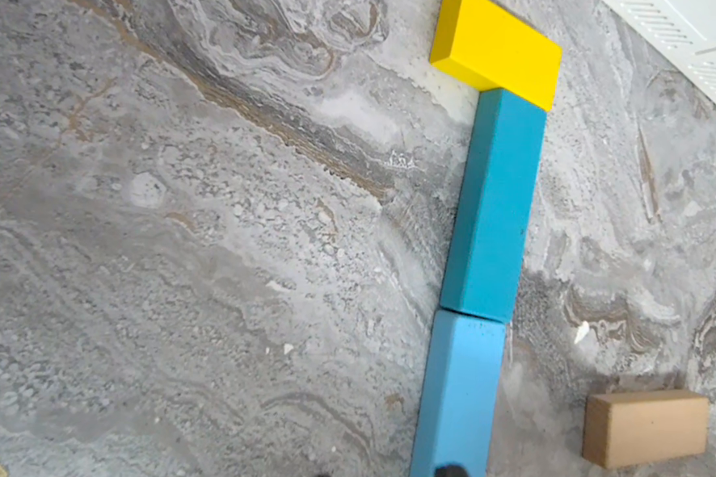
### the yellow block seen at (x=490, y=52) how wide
0.033 m.

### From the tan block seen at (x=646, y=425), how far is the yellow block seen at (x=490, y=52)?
0.197 m.

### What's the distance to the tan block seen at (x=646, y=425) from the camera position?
0.278 m.

